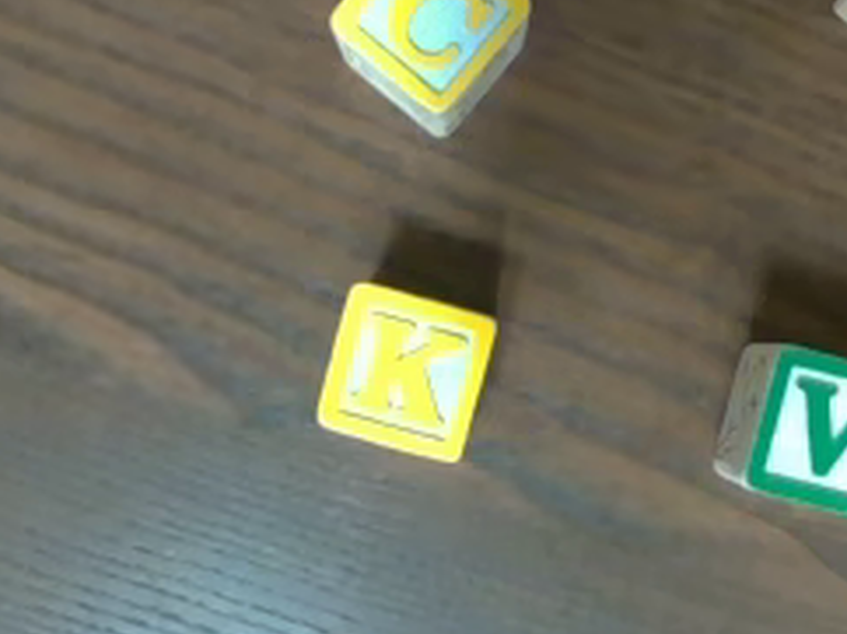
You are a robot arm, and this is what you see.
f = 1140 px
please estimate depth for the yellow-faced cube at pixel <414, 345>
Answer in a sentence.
Measured from the camera, the yellow-faced cube at pixel <414, 345> is 22.6 centimeters away.
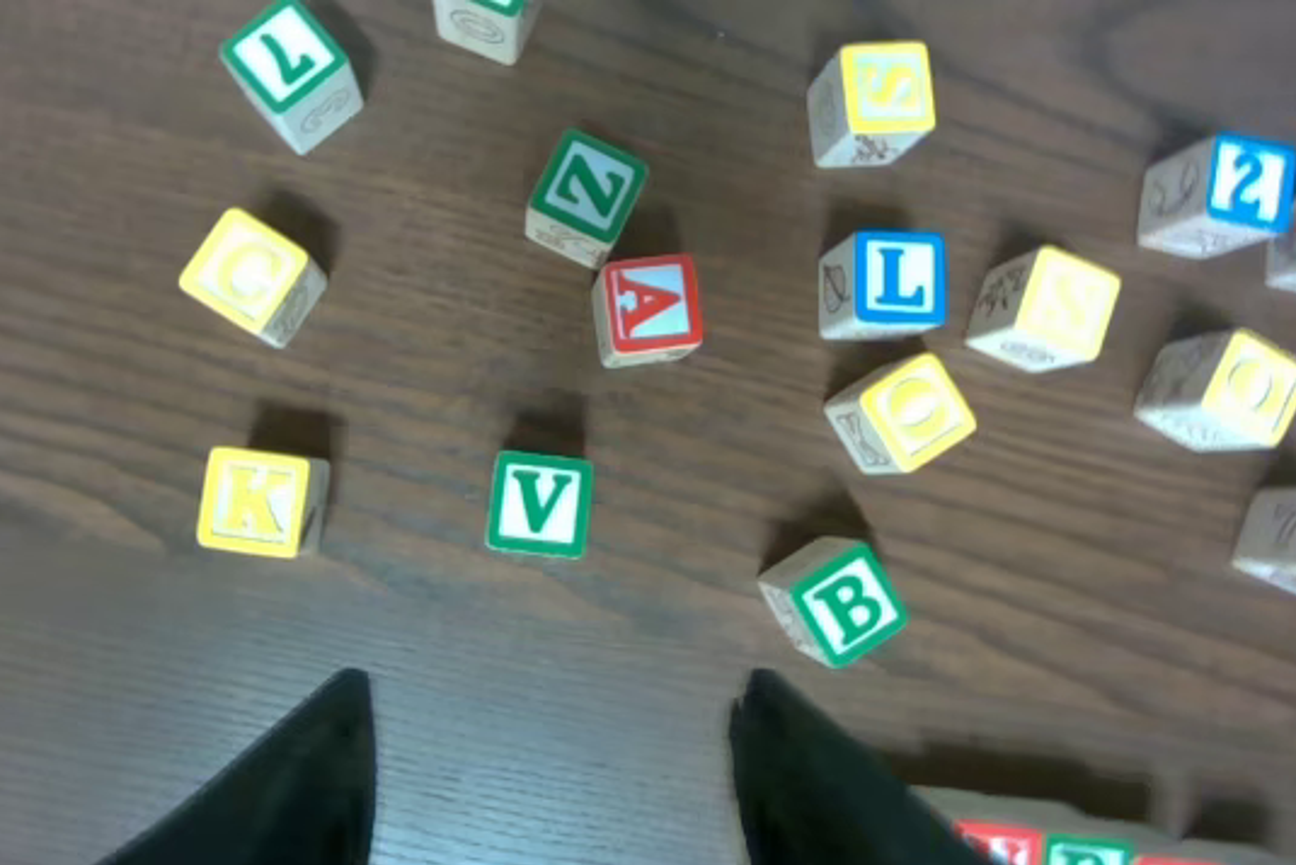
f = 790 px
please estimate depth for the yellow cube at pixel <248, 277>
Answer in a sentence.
Measured from the camera, the yellow cube at pixel <248, 277> is 23.9 centimeters away.
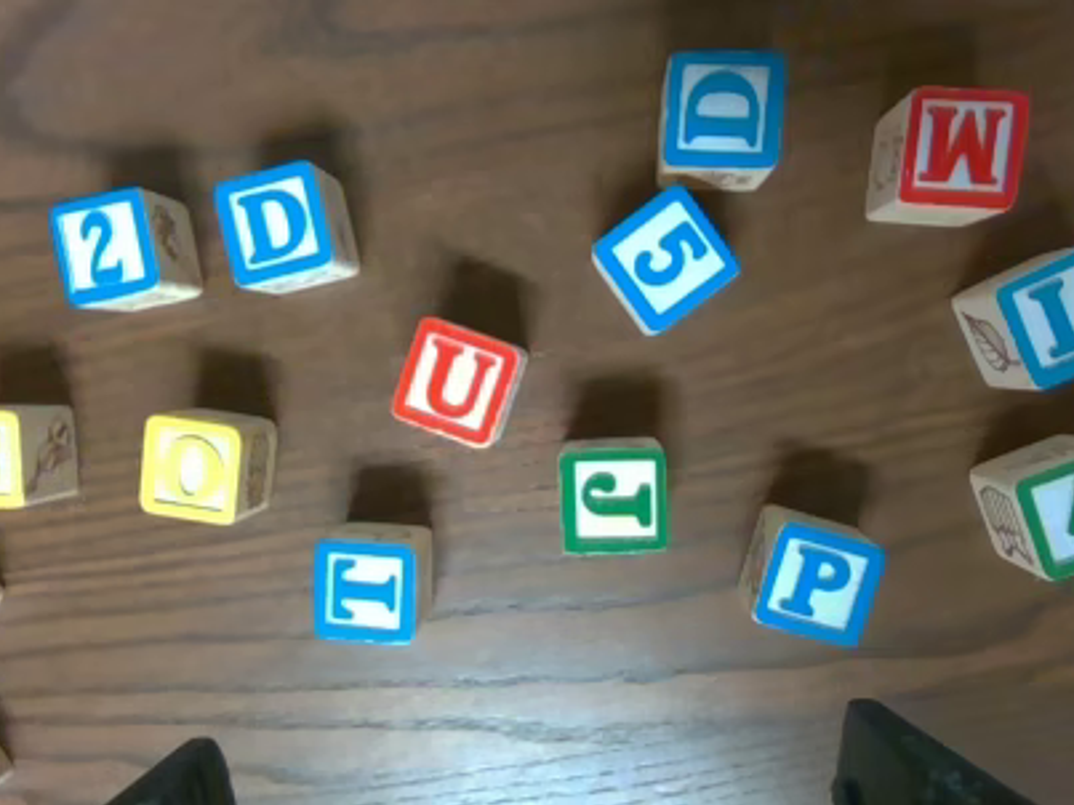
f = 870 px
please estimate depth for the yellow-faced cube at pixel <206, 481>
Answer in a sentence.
Measured from the camera, the yellow-faced cube at pixel <206, 481> is 25.8 centimeters away.
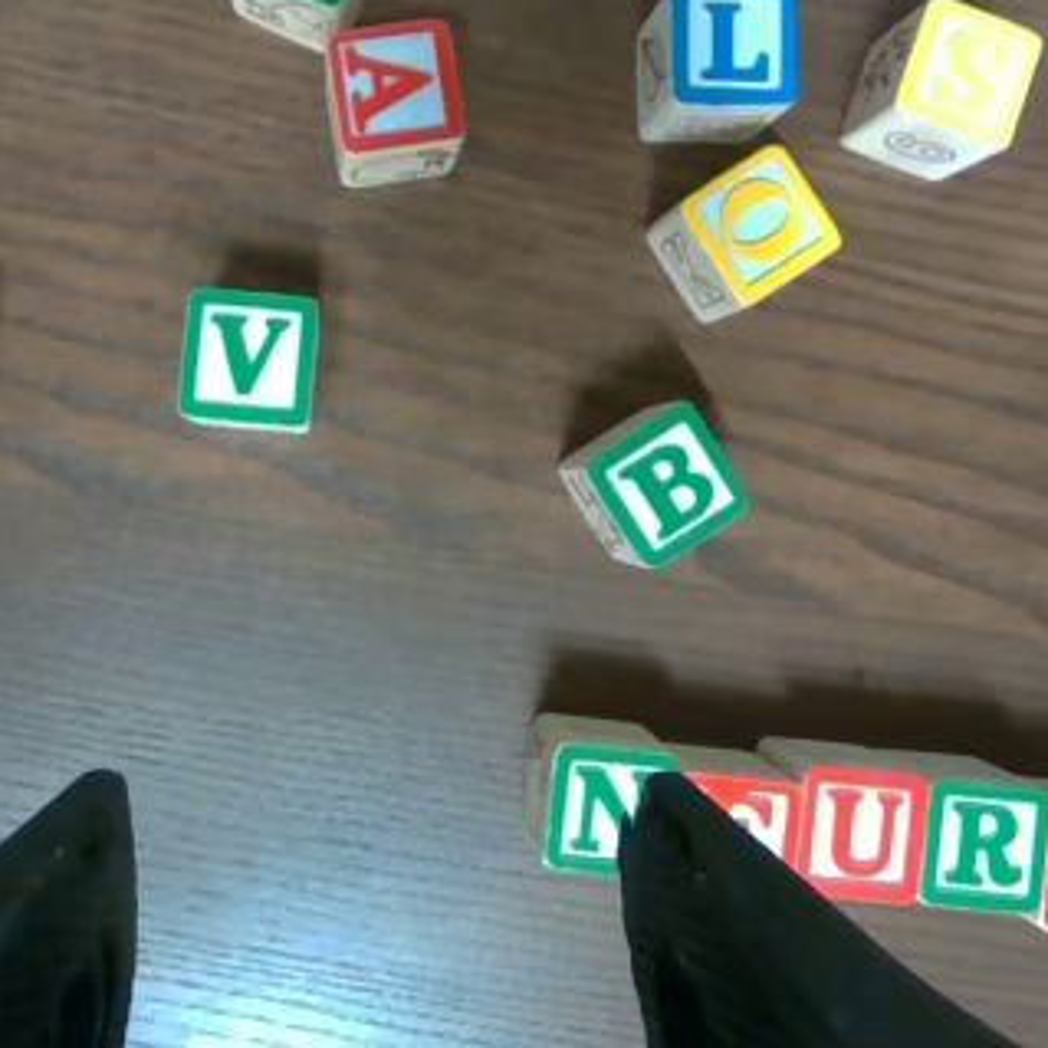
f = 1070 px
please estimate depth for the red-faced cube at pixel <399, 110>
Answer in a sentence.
Measured from the camera, the red-faced cube at pixel <399, 110> is 24.7 centimeters away.
